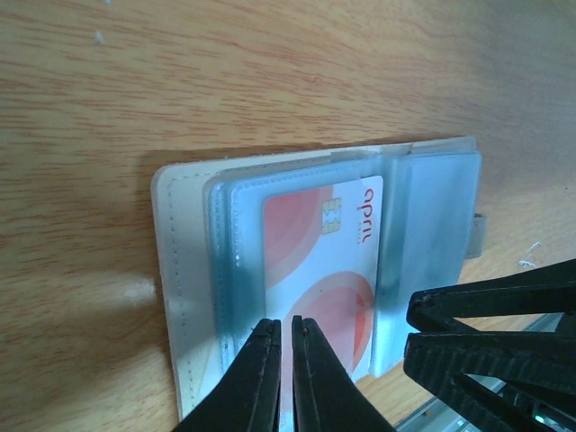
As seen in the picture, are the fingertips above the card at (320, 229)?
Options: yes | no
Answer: no
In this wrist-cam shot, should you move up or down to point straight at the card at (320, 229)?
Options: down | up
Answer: up
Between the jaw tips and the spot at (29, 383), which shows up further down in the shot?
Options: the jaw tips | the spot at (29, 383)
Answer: the spot at (29, 383)
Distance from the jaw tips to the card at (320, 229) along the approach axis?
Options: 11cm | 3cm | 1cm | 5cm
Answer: 3cm
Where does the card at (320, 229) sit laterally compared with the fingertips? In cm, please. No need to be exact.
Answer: 1cm right
